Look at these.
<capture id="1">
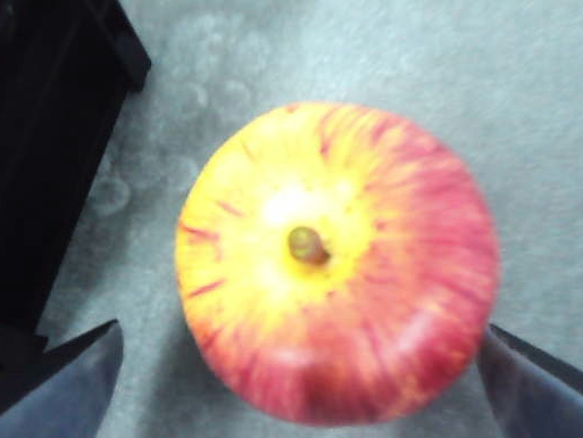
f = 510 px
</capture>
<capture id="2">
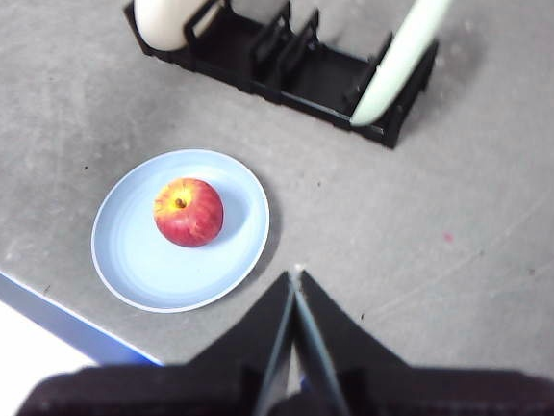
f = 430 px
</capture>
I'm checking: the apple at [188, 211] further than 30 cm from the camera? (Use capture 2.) Yes
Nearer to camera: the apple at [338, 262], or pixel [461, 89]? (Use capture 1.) The apple at [338, 262]
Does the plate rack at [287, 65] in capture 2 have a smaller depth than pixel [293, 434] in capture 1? No
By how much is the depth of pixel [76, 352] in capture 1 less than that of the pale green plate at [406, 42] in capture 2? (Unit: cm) 28.1 cm
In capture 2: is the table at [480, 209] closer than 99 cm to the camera Yes
